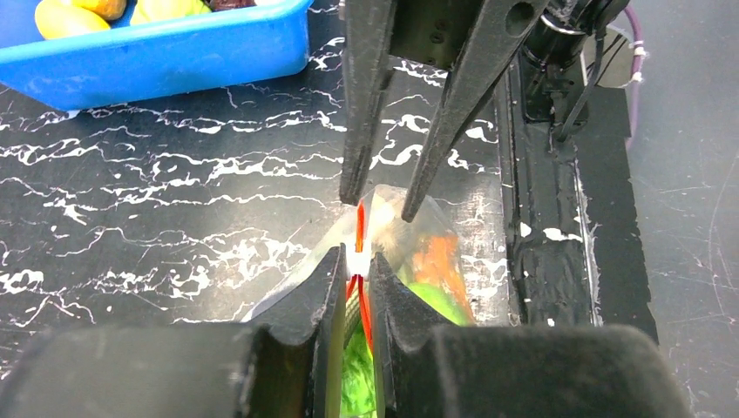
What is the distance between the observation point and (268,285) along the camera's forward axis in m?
0.39

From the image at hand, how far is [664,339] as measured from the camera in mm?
348

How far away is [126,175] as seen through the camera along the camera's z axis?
44.3cm

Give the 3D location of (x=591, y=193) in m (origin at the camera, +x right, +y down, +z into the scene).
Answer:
(0.241, -0.020, 0.394)

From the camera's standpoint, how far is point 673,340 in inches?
13.66

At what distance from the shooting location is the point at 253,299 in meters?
0.39

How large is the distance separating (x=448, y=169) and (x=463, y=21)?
0.898 feet

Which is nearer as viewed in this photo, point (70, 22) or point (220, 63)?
point (220, 63)

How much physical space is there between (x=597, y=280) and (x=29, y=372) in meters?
0.43

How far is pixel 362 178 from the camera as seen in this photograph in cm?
14.4

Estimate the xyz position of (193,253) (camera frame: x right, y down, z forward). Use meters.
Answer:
(-0.183, 0.045, 0.406)

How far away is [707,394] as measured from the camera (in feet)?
1.09

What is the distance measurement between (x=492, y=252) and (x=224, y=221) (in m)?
0.29

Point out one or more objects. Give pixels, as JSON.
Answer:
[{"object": "red zipper", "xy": [359, 223]}]

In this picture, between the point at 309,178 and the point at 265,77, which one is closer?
the point at 309,178

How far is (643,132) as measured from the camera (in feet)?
1.36

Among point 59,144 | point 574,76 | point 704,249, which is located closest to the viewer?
point 704,249

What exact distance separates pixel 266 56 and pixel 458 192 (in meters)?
0.26
